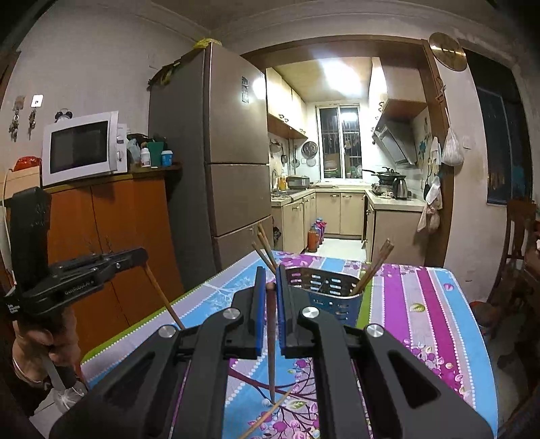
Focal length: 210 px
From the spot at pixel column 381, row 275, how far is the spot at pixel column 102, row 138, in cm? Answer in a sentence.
The actual distance between the spot at pixel column 381, row 275 and the spot at pixel column 102, row 138 is close to 107.8 cm.
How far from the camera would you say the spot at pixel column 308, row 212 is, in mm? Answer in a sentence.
Along the camera's viewing axis, the spot at pixel column 308, row 212 is 2749 mm out.
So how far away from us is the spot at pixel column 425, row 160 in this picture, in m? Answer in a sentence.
Looking through the camera, the spot at pixel column 425, row 160 is about 1.479 m away.
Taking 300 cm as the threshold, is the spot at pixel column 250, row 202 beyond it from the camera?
no
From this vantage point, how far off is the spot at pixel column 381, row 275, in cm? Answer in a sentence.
In camera coordinates, the spot at pixel column 381, row 275 has a depth of 57.0 cm.
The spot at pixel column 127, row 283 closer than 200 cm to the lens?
yes
